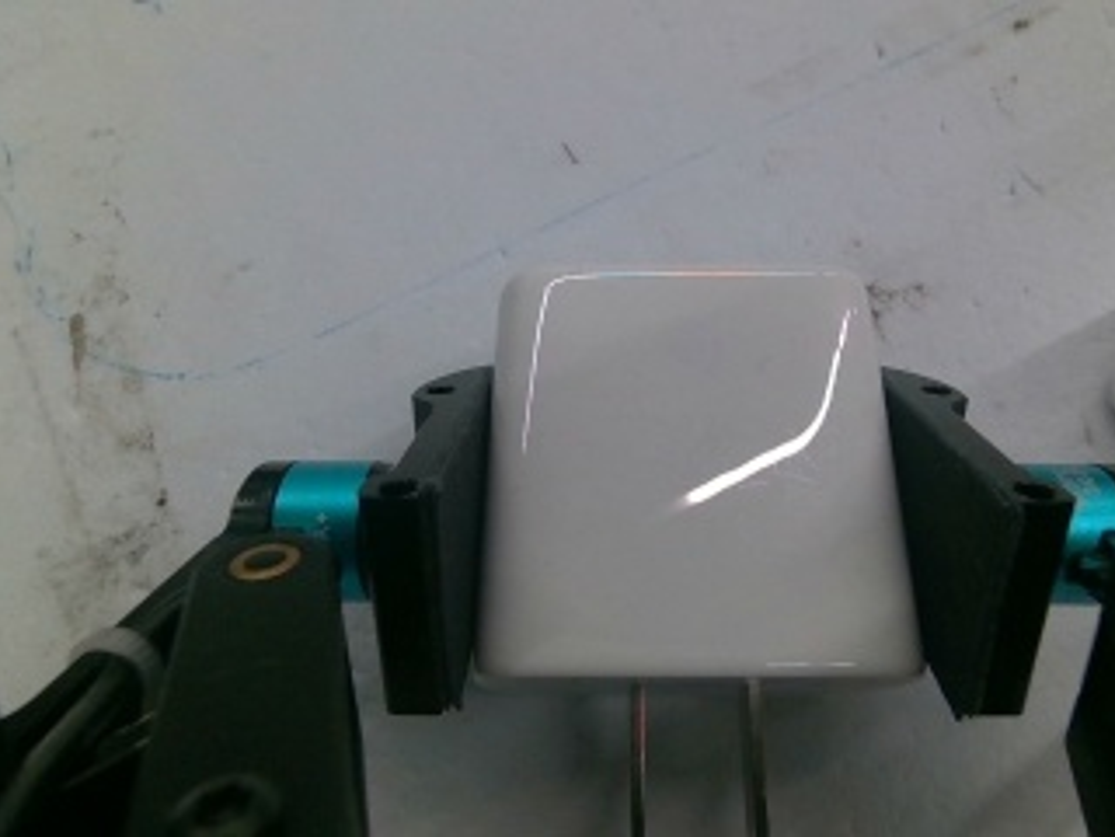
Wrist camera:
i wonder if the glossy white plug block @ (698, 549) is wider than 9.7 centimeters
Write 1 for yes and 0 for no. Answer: 0
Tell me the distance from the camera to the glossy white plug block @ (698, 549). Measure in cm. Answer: Measured from the camera, the glossy white plug block @ (698, 549) is 7.7 centimeters away.
